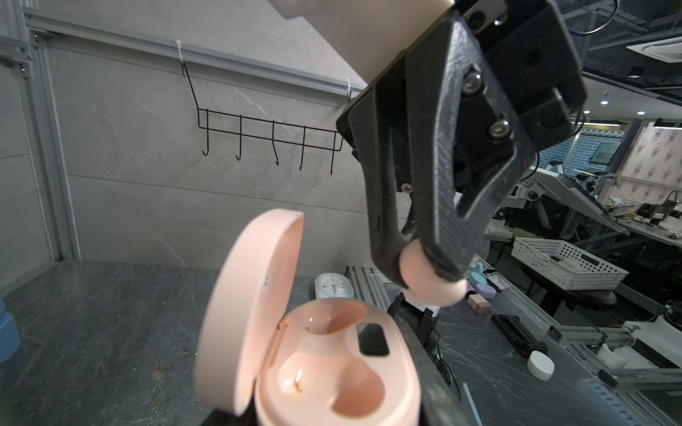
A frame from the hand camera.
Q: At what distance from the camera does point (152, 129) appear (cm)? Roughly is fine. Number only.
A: 56
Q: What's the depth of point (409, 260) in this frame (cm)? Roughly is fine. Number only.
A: 7
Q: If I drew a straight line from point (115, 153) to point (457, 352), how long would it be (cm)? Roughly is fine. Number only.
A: 90
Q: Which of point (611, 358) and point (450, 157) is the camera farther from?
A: point (611, 358)
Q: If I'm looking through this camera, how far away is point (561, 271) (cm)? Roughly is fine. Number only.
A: 95
